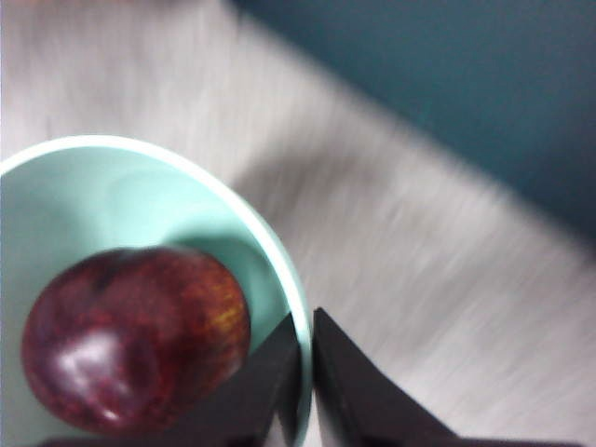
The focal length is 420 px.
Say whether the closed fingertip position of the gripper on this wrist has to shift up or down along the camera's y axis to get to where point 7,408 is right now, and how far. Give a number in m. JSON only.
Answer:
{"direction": "down", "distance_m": 0.030}

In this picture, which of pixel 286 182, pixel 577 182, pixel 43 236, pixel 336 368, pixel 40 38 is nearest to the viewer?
pixel 336 368

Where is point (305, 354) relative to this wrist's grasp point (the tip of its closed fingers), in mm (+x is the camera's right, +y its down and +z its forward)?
(-1, 2, -23)

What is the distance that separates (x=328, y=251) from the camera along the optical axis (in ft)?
0.635

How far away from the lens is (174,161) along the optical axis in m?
0.104

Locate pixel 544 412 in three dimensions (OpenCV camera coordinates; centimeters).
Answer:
(9.5, 7.5, 16.7)

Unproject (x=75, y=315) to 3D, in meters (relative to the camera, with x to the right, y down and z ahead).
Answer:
(-0.056, 0.023, 0.104)

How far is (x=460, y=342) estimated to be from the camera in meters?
0.176

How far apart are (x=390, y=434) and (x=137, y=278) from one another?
0.250 feet

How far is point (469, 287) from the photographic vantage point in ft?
0.580

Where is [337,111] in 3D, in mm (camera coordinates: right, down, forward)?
(15, -52, 196)

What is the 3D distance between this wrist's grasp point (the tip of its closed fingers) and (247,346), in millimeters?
27

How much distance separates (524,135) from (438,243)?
2.19 inches

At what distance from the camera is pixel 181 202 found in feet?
0.476

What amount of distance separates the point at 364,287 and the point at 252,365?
106 millimetres

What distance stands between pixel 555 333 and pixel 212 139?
0.176 meters

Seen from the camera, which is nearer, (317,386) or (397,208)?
(317,386)

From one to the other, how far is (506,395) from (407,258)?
0.067m

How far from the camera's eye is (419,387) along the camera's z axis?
180 mm

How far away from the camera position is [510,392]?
17.0 centimetres

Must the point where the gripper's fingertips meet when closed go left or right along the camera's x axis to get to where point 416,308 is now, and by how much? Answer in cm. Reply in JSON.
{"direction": "right", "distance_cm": 4.7}

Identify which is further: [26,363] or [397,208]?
[397,208]

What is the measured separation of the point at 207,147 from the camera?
0.214 metres

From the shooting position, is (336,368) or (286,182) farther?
(286,182)

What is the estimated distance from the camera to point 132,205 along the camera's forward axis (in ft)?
0.469

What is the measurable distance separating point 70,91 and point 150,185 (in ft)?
0.475

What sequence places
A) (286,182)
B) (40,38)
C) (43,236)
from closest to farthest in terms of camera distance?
(43,236), (286,182), (40,38)
